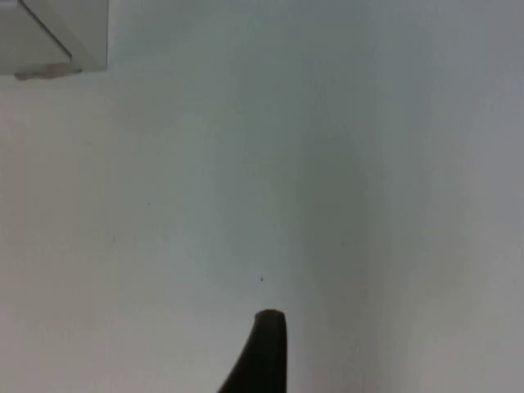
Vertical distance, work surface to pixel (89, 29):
3 cm.
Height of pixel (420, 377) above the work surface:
0 cm.
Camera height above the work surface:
36 cm.
